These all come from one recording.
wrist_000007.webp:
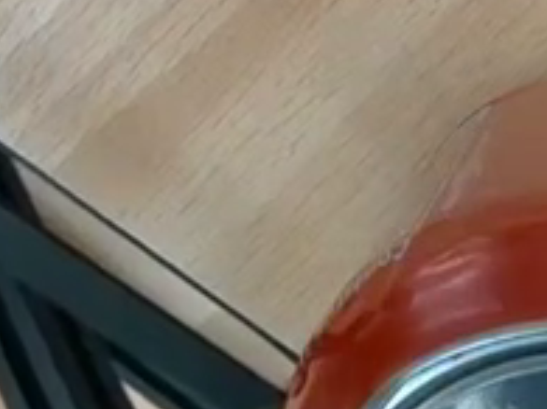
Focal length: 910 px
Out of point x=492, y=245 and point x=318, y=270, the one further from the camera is point x=318, y=270.
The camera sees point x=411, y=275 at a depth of 8 cm.
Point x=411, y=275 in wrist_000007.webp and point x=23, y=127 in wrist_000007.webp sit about 13 cm from each other.
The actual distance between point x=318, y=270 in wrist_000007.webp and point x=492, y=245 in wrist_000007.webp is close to 12 cm.
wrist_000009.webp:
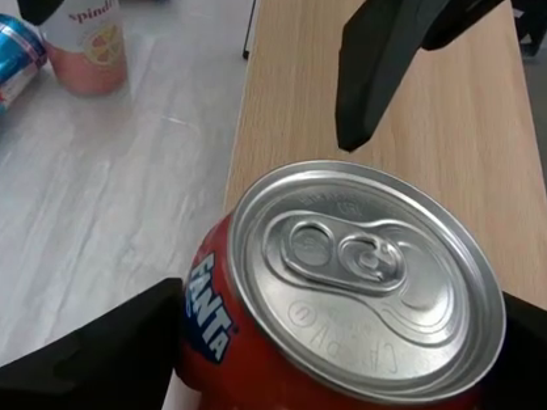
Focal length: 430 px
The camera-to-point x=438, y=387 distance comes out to 7 cm.
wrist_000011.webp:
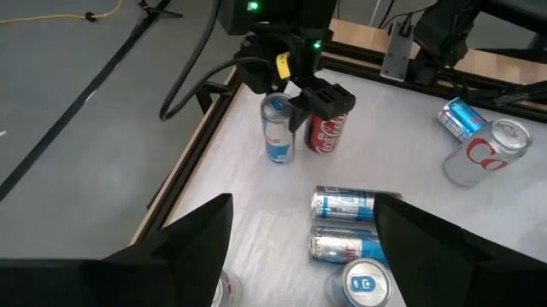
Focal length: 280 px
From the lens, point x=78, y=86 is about 178 cm away.
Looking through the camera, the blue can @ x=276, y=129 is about 41 cm away.
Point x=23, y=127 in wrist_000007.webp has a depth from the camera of 20 cm.
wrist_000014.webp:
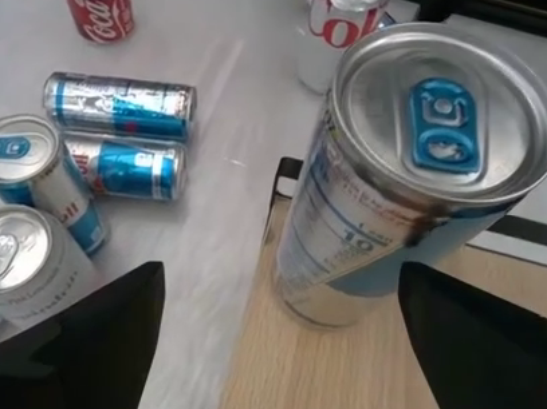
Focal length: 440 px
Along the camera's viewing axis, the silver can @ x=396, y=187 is 10 cm out.
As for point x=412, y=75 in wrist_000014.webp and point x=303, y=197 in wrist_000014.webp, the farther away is point x=303, y=197 in wrist_000014.webp.
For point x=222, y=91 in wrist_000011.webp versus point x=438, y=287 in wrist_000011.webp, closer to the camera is point x=438, y=287 in wrist_000011.webp.
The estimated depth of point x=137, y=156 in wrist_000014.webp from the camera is 35 cm.
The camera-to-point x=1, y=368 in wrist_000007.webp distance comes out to 24 cm.
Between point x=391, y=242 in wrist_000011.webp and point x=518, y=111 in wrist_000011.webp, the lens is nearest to point x=391, y=242 in wrist_000011.webp.
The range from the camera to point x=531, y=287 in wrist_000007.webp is 7 cm.
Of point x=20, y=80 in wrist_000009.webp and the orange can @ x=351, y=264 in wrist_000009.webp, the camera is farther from point x=20, y=80 in wrist_000009.webp.
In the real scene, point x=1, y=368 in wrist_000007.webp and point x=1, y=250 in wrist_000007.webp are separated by 4 cm, point to point.
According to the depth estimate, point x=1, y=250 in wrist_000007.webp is 22 cm from the camera.
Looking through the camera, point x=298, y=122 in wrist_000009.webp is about 25 cm away.
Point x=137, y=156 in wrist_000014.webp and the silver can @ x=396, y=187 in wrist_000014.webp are 29 cm apart.
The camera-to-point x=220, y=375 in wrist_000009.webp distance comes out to 8 cm.
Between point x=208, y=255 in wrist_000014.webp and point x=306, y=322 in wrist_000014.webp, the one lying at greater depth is point x=208, y=255 in wrist_000014.webp.
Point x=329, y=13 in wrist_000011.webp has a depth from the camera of 30 cm.
